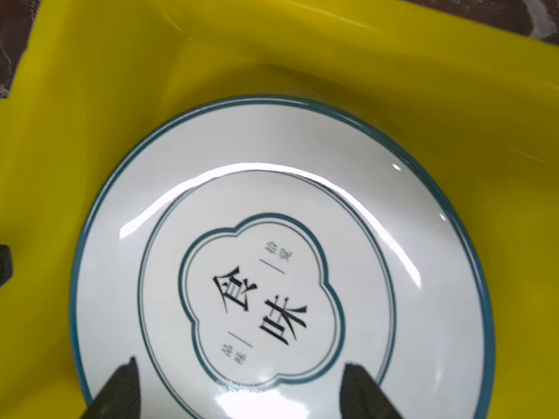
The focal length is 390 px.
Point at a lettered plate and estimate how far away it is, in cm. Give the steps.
Pixel: (276, 255)
Edges: (70, 306), (488, 304)
Span in the image = √((488 − 70)² + (306 − 304)²) = 418 px
Real span ≈ 19.3 cm
Distance from the camera = focal length × real span / span in the image = 390 × 19.3 / 418 = 18.0 cm
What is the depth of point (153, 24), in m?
0.20
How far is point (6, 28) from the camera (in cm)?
28.0
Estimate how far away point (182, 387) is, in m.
0.20
